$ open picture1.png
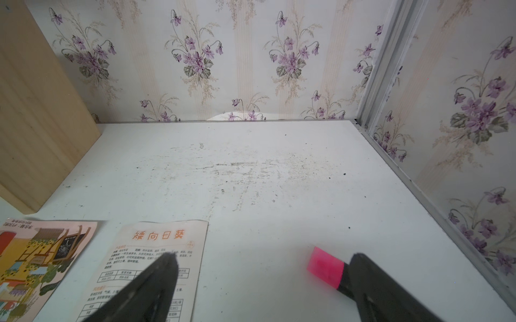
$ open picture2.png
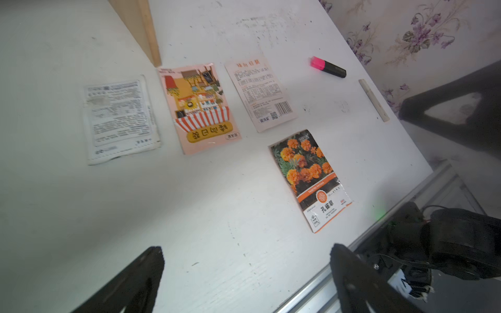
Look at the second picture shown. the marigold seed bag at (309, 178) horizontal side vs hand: Right
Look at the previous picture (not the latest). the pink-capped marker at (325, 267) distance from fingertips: 12.9 cm
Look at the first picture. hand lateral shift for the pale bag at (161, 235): Left: 12.4 cm
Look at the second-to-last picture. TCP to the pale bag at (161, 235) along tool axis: 9.9 cm
